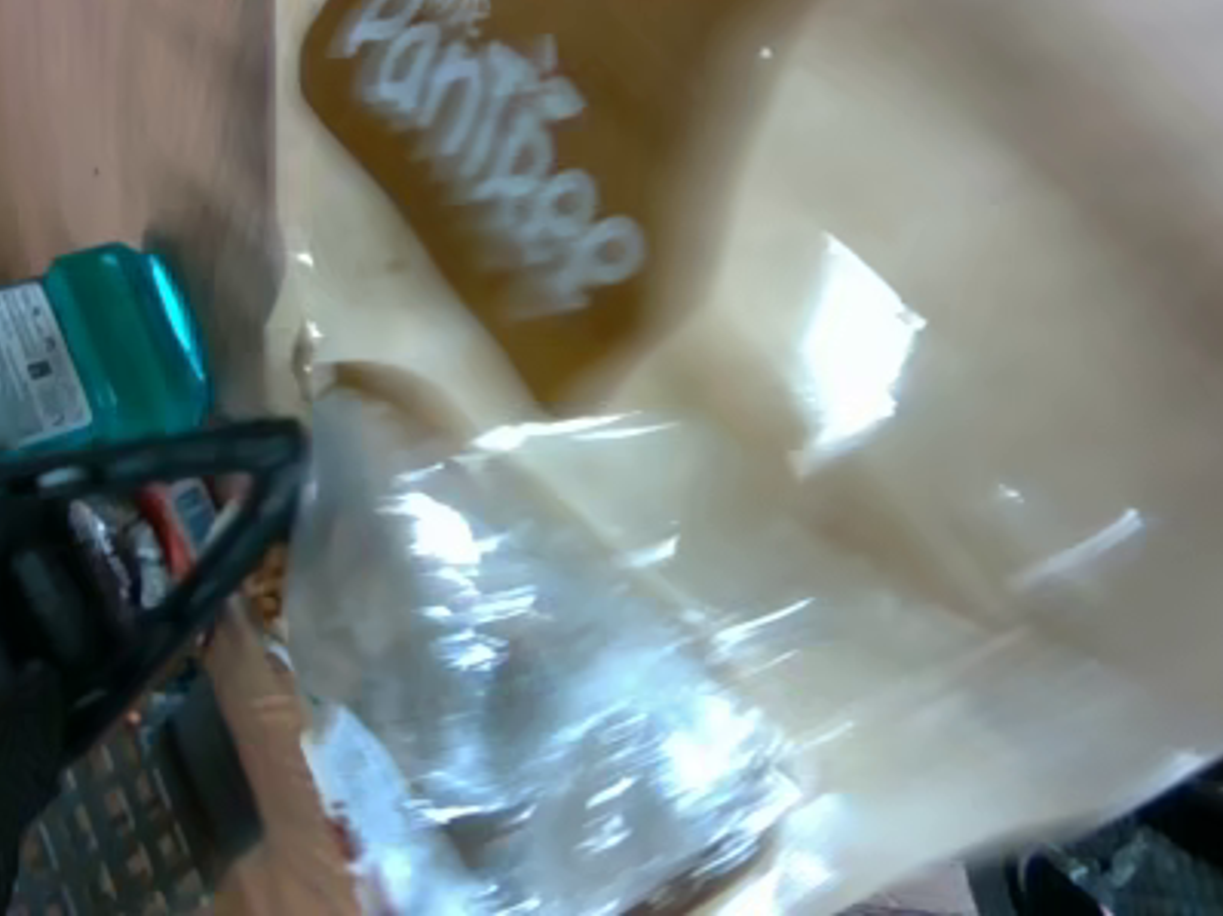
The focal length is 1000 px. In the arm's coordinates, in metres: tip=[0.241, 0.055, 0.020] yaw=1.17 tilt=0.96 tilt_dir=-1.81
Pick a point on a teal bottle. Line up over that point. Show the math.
Teal bottle: pixel (56, 353)
Going straight down, the gripper lands at: (753, 578)
Error right in the picture ≈ -0.263 m
Error up in the picture ≈ -0.094 m (measured in the arm's xy plane; from this camera angle, the point appears above the landing spot)
Picture right, in the arm's axes = (cos(yaw), sin(yaw)) = (cos(1.17), sin(1.17)) = (0.390, 0.921)
Picture up, in the arm's axes = (-sin(yaw), cos(yaw)) = (-0.921, 0.390)
Move = error right × picture right + error up × picture up = -0.263 × (0.390, 0.921) + (-0.094) × (-0.921, 0.390) = (-0.016, -0.279) m
Goal = tip + move = (0.241, 0.055) + (-0.016, -0.279) = (0.225, -0.224) m
Length of the move = √((-0.016)² + (-0.279)²) = 0.279 m
Lined up before the move (within 0.02 m)? 0.279 ≥ 0.02, so no
